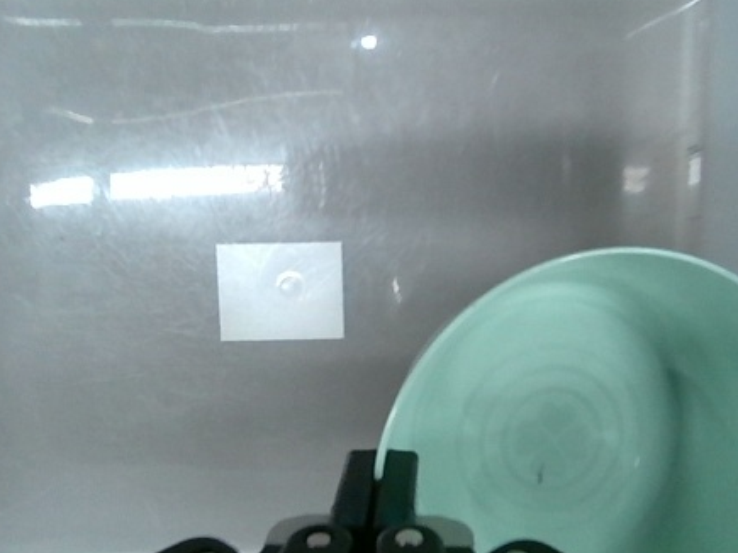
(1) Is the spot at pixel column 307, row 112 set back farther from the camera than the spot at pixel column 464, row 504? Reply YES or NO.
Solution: YES
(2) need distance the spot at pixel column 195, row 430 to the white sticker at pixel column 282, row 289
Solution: 2.4 inches
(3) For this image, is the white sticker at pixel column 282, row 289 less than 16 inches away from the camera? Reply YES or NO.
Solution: YES
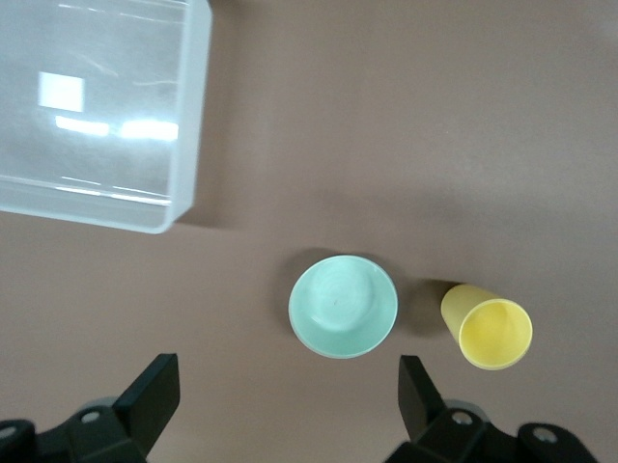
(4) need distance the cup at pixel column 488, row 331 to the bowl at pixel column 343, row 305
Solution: 6.5 inches
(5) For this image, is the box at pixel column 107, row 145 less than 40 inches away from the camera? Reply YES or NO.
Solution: YES
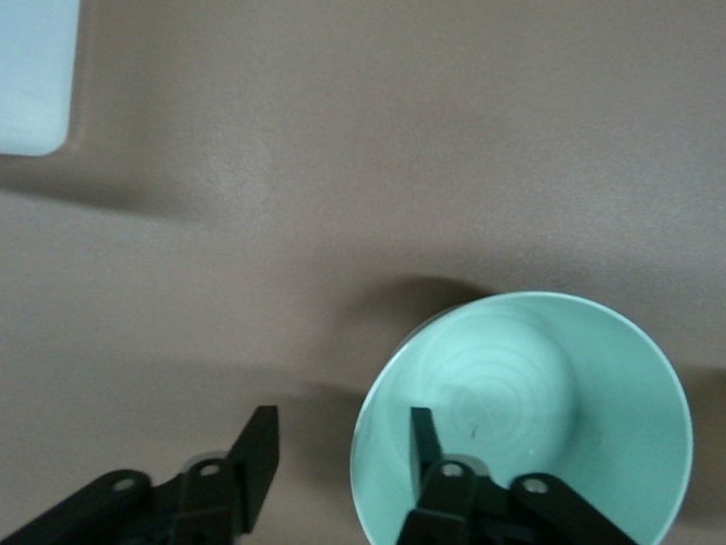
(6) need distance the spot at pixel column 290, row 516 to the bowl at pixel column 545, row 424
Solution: 4.7 inches
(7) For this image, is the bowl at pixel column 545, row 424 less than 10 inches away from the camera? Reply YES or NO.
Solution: YES
